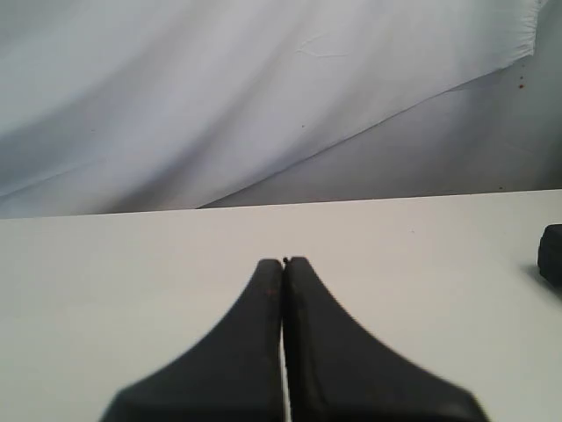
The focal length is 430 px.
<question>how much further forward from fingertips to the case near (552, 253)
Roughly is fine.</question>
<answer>Around 12in.</answer>
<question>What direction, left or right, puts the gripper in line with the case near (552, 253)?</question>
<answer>Right.</answer>
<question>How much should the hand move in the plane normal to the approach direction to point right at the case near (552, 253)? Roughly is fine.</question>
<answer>Right: 11in, down: 6in.</answer>
